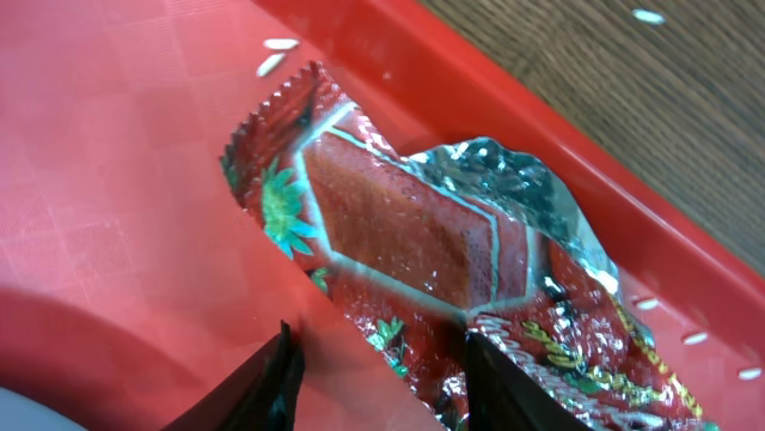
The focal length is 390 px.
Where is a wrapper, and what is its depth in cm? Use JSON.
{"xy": [439, 237], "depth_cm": 8.4}
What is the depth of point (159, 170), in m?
0.085
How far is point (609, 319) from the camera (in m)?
0.092
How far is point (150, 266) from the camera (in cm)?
9.0
